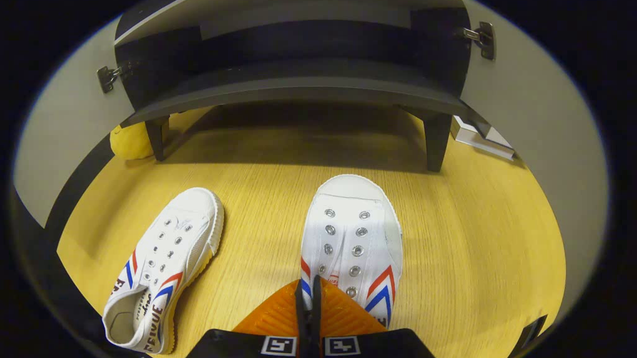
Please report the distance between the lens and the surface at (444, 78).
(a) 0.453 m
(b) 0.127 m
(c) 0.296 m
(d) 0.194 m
d
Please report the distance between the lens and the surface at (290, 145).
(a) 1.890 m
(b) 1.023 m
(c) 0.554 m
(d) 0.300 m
d
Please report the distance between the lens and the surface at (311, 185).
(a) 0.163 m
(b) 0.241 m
b
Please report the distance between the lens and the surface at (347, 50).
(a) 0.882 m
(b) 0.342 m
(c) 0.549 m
b
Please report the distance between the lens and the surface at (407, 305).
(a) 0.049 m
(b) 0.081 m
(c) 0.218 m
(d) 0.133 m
d
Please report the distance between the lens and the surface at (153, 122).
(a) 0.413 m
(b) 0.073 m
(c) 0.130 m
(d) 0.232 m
d
